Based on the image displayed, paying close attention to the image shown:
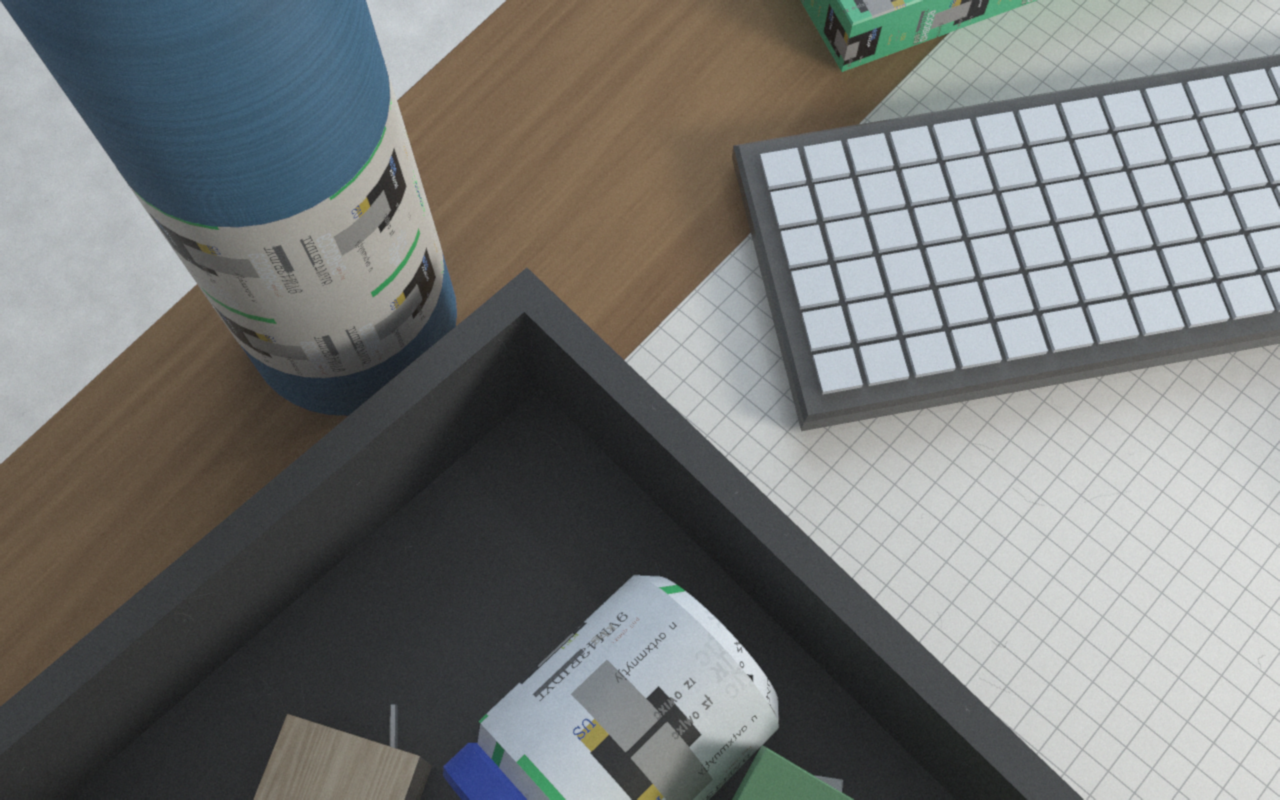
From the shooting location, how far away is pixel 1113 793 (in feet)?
1.57

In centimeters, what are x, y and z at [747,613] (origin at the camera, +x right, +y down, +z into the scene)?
(4.1, 8.1, 50.1)

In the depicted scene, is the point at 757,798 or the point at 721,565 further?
the point at 721,565

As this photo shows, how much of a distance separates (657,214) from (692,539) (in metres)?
0.15

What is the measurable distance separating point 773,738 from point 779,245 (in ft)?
0.65

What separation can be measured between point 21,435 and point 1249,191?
129.7cm

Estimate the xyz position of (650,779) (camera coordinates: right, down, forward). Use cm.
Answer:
(0.3, 11.9, 41.5)

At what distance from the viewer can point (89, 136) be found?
158.7 cm

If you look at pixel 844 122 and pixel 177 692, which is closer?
pixel 177 692

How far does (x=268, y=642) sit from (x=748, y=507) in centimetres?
19.3

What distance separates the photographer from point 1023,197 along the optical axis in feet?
1.81

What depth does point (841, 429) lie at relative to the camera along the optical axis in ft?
1.74

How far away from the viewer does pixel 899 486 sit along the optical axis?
0.52 metres

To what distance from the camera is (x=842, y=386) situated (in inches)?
20.47

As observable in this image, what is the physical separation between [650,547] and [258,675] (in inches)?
6.09

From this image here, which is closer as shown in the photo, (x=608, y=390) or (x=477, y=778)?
(x=477, y=778)

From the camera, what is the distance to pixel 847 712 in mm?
487

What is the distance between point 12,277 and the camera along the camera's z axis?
4.977 feet

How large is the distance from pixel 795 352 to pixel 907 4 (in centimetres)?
16.5

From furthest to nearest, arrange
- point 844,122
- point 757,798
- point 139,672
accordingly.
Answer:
point 844,122 → point 139,672 → point 757,798

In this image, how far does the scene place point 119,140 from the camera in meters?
0.36

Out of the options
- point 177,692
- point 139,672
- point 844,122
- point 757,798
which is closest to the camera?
point 757,798

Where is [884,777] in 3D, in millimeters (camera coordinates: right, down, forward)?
(89, 137, 478)
